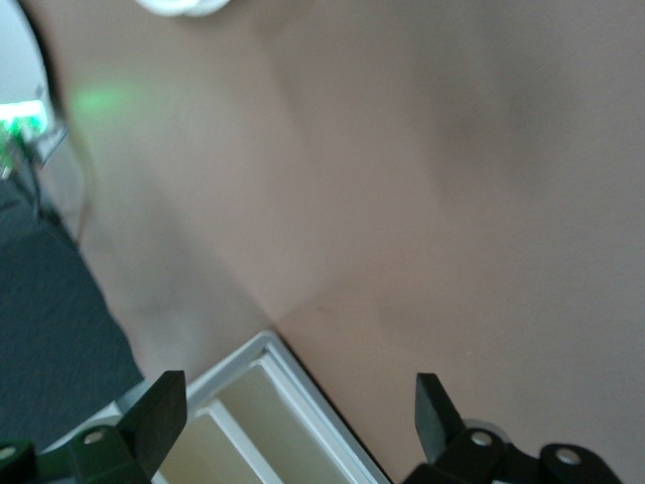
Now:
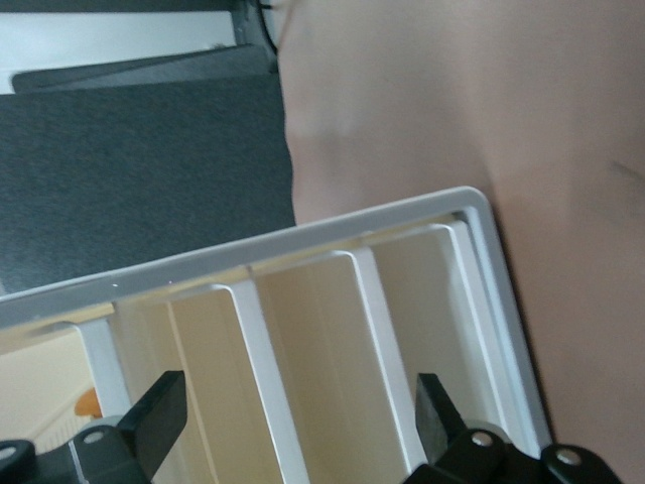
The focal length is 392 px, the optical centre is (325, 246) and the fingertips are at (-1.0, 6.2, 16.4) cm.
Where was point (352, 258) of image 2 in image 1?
[209, 411]
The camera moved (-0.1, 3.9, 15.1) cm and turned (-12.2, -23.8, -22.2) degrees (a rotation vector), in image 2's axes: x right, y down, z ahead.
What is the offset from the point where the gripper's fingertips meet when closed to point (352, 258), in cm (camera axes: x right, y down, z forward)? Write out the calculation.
Same point in image 1: (209, 411)
Lens distortion: small
Without the rotation = (209, 411) rotated by (12.2, 23.8, 22.2) degrees = (341, 295)
Disparity in y = 295 − 258 = 37 px
Pixels from centre = 295 − 246 = 49 px
Depth = (focal length × move down − pixels from centre × move ahead) / disparity = (392 × 3.9 − 49 × 15.1) / 37 = (1528.8 − 739.9) / 37 = 788.9 / 37 = 21.3 cm
Right of the camera = (x − centre x) × depth / focal length = (352 − 325) × 21.3 / 392 = 1.5 cm
Down from the camera = (y − centre y) × depth / focal length = (258 − 246) × 21.3 / 392 = 0.7 cm
From the fingertips = (right, down, depth) − fingertips = (1.5, 0.7, 21.3) − (-1.0, 6.2, 16.4) = (2.5, -5.5, 4.9) cm
Would the fingertips close on that exact spot? no
